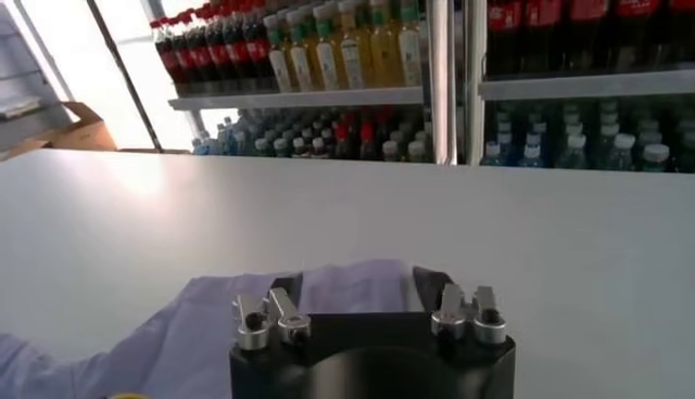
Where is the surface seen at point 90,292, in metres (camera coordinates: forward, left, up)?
(0.275, 0.201, -0.068)

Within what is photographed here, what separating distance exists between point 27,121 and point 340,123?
280.0cm

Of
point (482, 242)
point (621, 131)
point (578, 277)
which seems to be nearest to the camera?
point (578, 277)

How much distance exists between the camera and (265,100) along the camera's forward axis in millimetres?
1011

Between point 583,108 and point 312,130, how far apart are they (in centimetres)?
73.5

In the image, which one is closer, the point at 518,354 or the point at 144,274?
the point at 518,354

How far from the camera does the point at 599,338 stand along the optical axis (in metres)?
0.173

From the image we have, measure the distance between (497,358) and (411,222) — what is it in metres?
0.143

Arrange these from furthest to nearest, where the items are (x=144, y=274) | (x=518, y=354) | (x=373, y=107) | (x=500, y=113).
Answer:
(x=373, y=107) > (x=500, y=113) > (x=144, y=274) > (x=518, y=354)

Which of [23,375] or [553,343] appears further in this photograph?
[23,375]

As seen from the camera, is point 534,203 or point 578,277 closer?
point 578,277

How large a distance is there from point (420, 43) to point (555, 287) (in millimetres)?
603

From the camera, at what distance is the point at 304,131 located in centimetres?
111.3

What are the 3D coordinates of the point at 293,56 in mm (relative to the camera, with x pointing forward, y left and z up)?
(923, 148, 378)

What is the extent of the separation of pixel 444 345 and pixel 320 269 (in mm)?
118

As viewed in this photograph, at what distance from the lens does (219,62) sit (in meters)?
1.035

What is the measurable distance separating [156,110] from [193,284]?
7.859 ft

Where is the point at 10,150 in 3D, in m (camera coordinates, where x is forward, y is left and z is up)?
(2.253, 2.148, 0.339)

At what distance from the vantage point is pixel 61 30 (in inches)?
90.92

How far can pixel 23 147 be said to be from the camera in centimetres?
226.8

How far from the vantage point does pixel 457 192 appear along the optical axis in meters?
0.299

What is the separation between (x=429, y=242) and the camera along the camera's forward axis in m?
0.253

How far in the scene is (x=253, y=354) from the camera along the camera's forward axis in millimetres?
149
